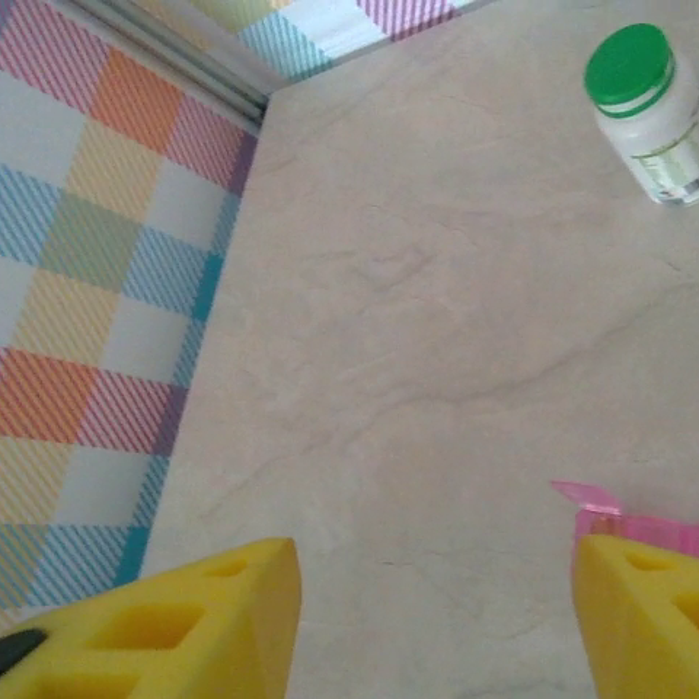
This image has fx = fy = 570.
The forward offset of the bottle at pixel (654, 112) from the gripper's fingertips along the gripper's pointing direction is 225 mm.
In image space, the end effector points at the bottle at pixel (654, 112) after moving up.
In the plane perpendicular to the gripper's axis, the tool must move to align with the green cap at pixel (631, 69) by 92 mm to the right and 74 mm up.
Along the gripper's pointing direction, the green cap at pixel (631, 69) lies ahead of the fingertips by 228 mm.
